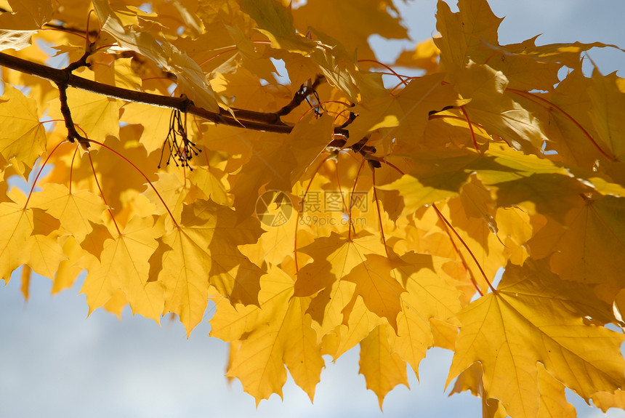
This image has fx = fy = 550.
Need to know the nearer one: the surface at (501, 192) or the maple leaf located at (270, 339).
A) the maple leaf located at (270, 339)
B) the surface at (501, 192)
B)
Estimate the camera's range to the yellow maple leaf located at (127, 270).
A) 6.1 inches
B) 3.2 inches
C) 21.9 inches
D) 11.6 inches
C)
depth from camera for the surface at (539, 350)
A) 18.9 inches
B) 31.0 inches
A)
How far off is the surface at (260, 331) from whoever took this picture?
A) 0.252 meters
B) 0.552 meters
B)
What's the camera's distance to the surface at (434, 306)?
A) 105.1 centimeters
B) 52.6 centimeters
B)
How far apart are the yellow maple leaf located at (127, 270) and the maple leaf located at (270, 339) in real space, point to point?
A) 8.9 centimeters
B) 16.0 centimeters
B)
